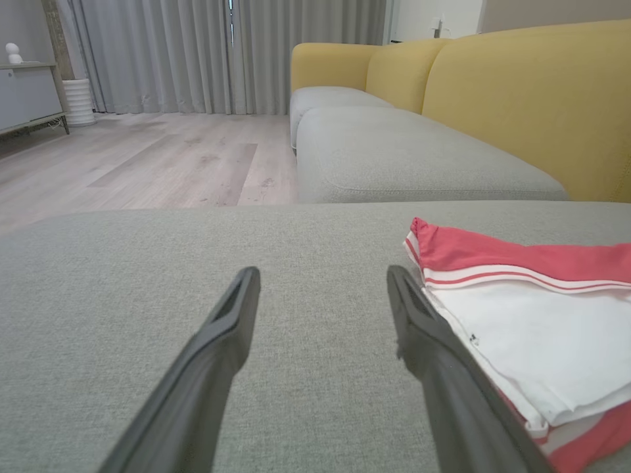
Give the range difference of pixel [120, 75] relative to pixel [204, 246]. -> 2932 mm
Which is nearer to us in this shot, pixel [74, 288] or pixel [181, 117]? -> pixel [74, 288]
Is it more than 500 mm from the camera to pixel [497, 99]? True or false? -> true
what is distance between pixel [120, 75] and pixel [204, 246] -> 3828 mm
Work out how far pixel [100, 425] is from the camera's viewpoint. -> 164 mm
